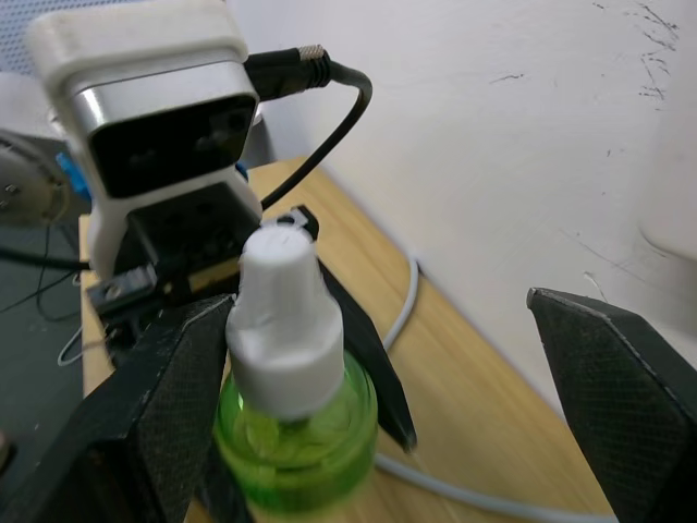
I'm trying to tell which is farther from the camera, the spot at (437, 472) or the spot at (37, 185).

the spot at (437, 472)

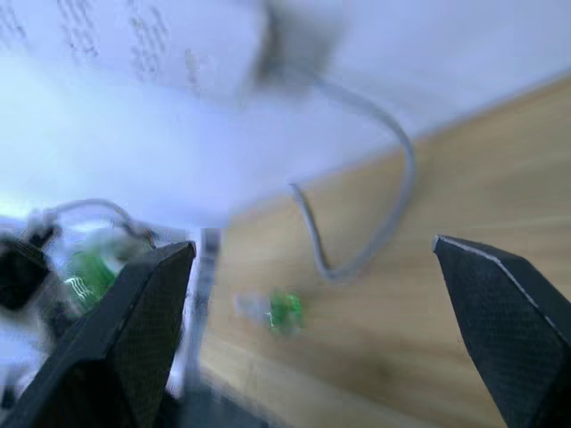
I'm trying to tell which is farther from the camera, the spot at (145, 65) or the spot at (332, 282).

the spot at (332, 282)

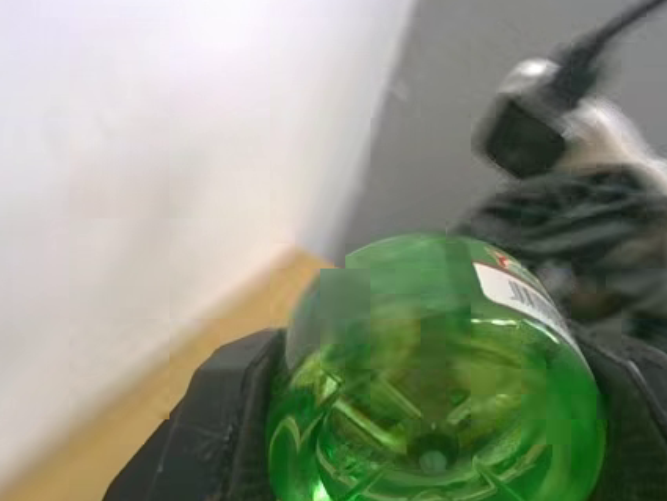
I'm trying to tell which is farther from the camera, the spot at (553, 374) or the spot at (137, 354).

the spot at (137, 354)

